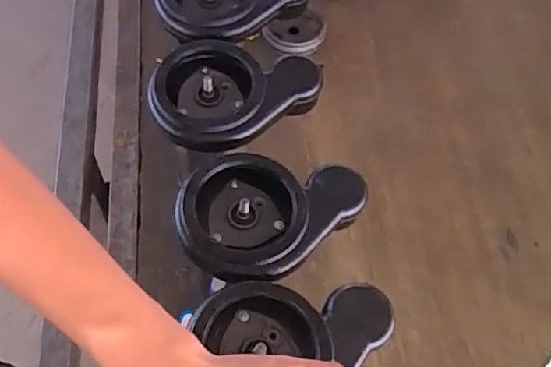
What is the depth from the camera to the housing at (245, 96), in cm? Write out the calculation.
Edge pixels: (146, 95), (319, 95)
True size across the view ≈ 17.1 cm
Apparent size = 319 - 146 = 173 px
Focal length ≈ 540 px
Distance from the camera = focal length * true size / apparent size = 540 * 17.1 / 173 = 53.4 cm
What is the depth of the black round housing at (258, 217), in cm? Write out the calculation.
Edge pixels: (174, 206), (364, 205)
True size across the view ≈ 16.9 cm
Apparent size = sqrt((364 - 174)^2 + (206 - 205)^2) = 190 px
Distance from the camera = focal length * true size / apparent size = 540 * 16.9 / 190 = 48.0 cm
